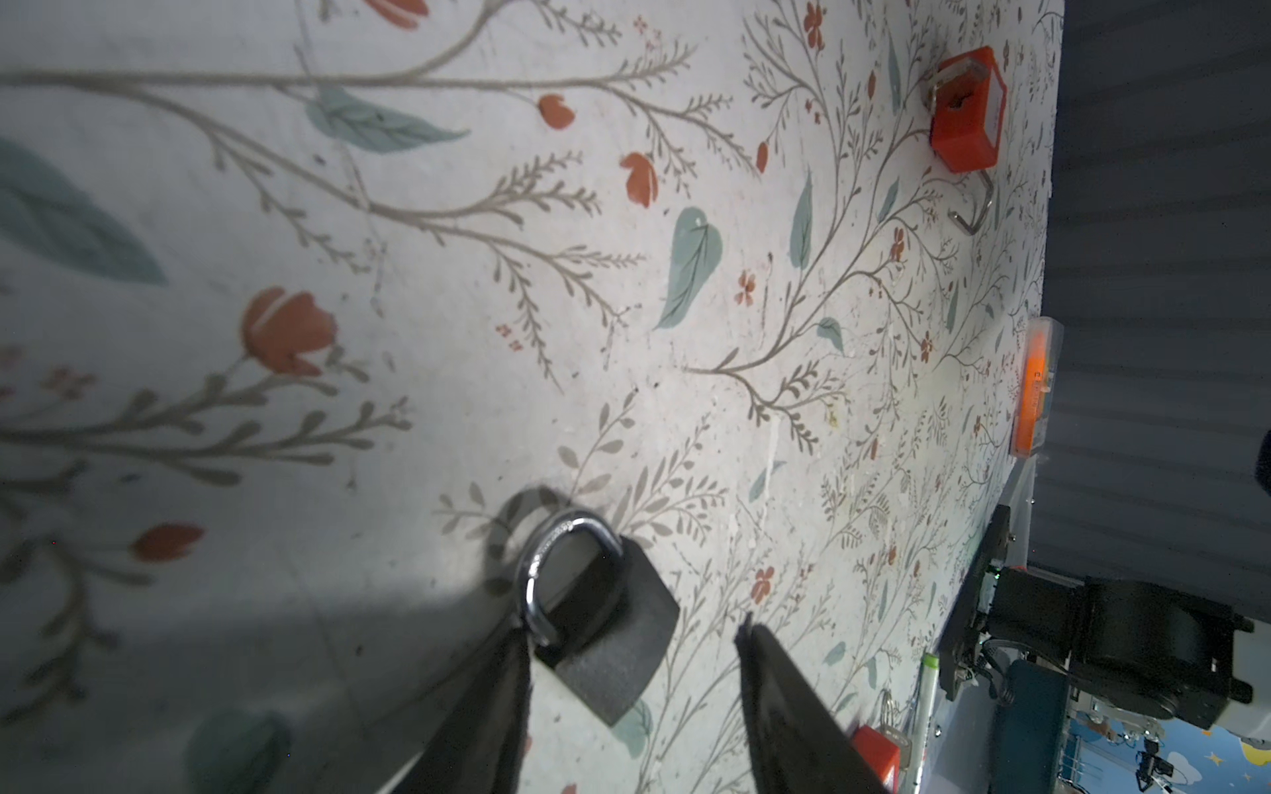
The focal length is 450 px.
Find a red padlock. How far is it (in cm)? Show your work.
Pixel: (968, 120)
Edges: (965, 172), (972, 51)
Span in the image = sqrt((972 - 965)^2 + (172 - 51)^2) = 121 px
Physical span ≈ 5.8 cm
Depth = focal length * physical span / span in the image = 450 * 5.8 / 121 = 21.6 cm
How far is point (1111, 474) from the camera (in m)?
0.58
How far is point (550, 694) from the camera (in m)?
0.11
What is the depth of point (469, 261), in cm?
8.3
